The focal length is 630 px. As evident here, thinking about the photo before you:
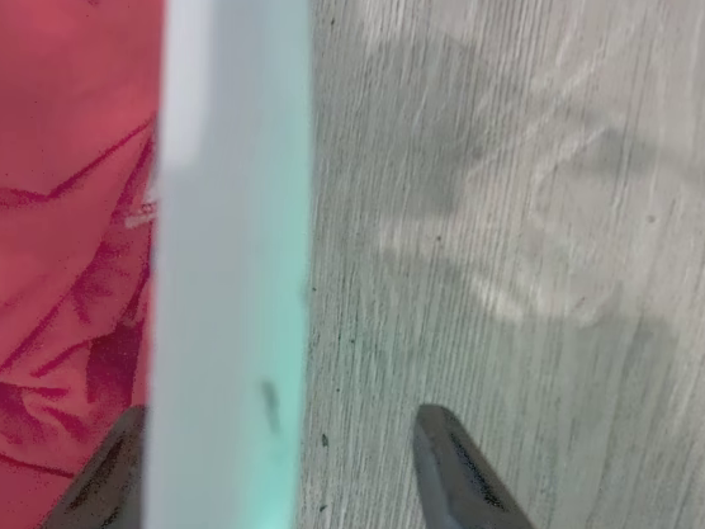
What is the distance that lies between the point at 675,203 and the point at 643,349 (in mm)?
51

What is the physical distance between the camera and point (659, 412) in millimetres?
232

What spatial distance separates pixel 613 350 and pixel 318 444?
109 mm

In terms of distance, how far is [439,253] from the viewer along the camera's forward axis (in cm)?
22.6

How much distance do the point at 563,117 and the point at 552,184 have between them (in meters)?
0.023

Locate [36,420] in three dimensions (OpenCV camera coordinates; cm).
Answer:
(-8.8, 4.3, 16.3)

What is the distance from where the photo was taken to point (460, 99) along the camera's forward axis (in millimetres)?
224

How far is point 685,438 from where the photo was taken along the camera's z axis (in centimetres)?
23.2

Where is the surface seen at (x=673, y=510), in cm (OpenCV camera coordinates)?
(11.6, 8.9, 23.3)

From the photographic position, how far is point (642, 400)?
0.231 metres

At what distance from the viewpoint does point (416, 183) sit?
22.5cm

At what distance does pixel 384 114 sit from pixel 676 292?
0.119 meters

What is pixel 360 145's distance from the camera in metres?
0.223

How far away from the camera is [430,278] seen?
8.89 inches

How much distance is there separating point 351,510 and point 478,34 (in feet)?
0.567

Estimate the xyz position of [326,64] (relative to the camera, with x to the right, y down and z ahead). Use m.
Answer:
(-0.010, -0.068, 0.220)

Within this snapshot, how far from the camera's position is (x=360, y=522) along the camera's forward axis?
0.744 feet

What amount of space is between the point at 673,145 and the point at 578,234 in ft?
0.141
